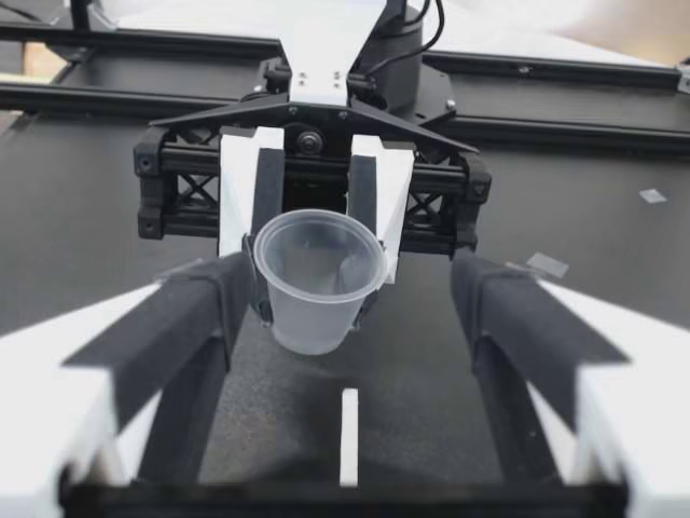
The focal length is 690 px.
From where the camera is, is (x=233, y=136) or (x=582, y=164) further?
(x=582, y=164)

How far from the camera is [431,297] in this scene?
0.48 metres

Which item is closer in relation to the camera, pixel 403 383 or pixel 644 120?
pixel 403 383

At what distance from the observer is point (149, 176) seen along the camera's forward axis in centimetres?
29.7

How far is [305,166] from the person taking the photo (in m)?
0.30

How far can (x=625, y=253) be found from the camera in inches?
21.34

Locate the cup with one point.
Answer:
(315,281)

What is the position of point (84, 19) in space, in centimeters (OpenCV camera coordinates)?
(-30.2, -29.3, 80.5)

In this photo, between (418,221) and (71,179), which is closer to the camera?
(418,221)

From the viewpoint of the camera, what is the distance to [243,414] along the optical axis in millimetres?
383

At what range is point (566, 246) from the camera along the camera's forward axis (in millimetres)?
544

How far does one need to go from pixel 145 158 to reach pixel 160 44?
22.96 inches

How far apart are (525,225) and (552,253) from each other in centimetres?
4.1

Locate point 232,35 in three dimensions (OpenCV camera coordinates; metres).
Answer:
(-0.135, -0.289, 0.847)

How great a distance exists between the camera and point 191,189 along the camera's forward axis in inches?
12.51

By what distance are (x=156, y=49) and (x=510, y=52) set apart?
0.44 metres

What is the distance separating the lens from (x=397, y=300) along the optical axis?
1.551 feet

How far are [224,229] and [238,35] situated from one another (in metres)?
0.63
